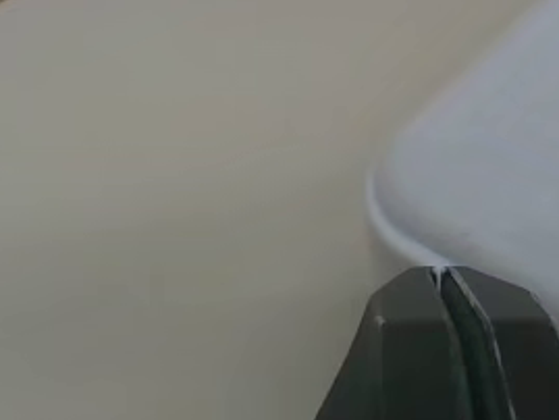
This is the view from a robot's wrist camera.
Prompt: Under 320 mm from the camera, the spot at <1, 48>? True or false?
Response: True.

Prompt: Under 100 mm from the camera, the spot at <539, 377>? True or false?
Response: True.

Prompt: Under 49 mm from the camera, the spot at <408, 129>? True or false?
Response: False.

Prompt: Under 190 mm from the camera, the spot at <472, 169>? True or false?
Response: True.

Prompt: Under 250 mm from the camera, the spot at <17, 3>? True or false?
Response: True.

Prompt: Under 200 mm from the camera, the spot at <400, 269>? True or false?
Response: True.

